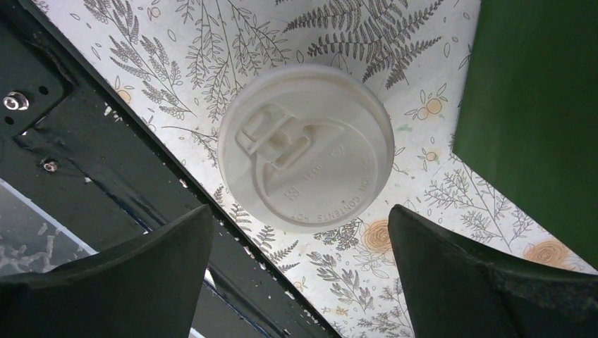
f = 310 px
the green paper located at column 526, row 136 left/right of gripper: right
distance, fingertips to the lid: 35 millimetres
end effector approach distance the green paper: 44 millimetres
